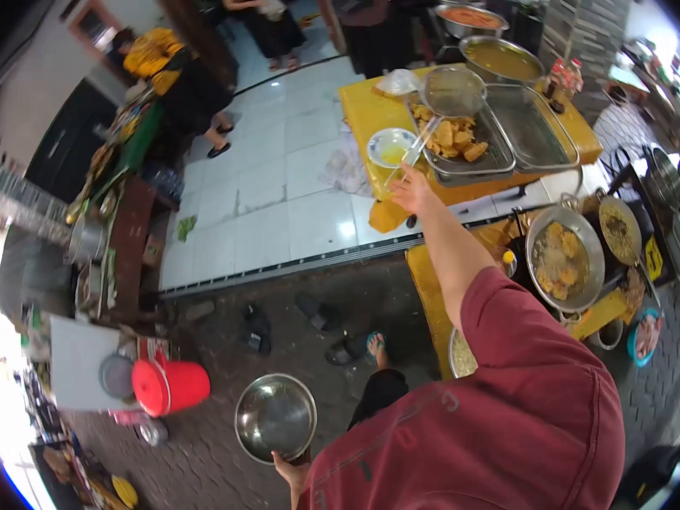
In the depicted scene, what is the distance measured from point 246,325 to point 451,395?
1.368m

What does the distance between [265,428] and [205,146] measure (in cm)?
211.5

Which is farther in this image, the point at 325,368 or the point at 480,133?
the point at 325,368

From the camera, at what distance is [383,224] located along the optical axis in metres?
0.815

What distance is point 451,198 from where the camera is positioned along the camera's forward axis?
76.2 cm

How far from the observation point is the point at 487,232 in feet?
3.235

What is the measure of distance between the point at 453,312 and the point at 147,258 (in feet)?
6.683

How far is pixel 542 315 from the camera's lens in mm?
202

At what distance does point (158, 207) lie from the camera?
160.5 centimetres

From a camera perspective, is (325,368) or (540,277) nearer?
(540,277)

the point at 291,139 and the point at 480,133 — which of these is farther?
the point at 291,139

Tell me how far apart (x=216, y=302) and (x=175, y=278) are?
0.405 metres

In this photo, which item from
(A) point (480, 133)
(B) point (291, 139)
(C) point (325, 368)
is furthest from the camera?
(B) point (291, 139)

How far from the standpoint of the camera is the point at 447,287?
0.356 metres

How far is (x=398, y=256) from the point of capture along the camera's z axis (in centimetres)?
138.1

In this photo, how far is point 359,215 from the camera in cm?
142.8

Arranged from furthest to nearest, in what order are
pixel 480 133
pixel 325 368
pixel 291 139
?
pixel 291 139, pixel 325 368, pixel 480 133

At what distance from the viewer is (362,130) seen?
80.4cm

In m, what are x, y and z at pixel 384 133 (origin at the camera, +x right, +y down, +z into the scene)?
(0.133, -0.368, 0.724)

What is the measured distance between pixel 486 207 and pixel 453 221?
1.048 metres

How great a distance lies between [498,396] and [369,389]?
0.623 metres

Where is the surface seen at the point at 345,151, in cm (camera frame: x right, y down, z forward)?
(3.4, -65.2, 155.0)

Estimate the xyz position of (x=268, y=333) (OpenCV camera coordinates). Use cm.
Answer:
(-40.7, 44.5, 139.8)
